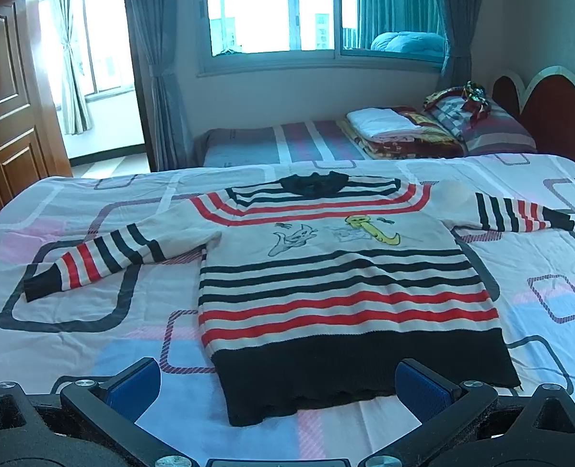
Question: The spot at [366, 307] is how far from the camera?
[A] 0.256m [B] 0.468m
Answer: B

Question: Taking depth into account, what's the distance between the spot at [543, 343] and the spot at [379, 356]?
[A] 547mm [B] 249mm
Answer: B

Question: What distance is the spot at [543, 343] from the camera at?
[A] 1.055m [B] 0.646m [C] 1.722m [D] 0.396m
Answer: D

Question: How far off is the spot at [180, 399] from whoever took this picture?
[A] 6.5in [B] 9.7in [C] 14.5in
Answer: C

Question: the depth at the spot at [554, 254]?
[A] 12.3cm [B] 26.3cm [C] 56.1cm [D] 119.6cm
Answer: C

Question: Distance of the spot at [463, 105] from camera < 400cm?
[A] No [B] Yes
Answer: B

